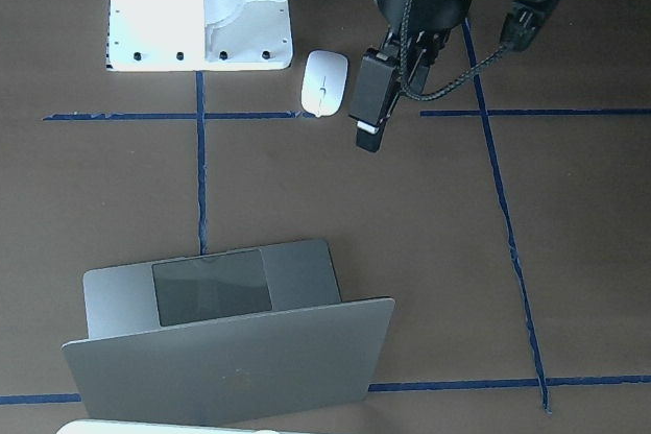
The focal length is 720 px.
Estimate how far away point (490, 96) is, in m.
1.03
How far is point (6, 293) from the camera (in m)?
0.88
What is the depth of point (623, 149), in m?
1.01
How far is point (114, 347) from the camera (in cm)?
64.5
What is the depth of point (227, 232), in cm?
92.2
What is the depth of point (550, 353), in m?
0.88
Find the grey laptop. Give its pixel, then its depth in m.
(252, 335), 0.664 m
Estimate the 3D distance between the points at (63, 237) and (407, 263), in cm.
43.9
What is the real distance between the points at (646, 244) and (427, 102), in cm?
34.9
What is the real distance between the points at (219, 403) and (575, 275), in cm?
49.7
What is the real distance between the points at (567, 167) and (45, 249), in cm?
70.7
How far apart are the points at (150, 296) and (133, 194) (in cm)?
15.3
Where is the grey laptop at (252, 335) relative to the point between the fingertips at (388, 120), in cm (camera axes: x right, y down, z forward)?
-12.4, 19.6, 0.6
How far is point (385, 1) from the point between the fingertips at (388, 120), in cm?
12.9
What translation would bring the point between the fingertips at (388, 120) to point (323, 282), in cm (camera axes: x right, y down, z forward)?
-3.7, 14.0, 23.0
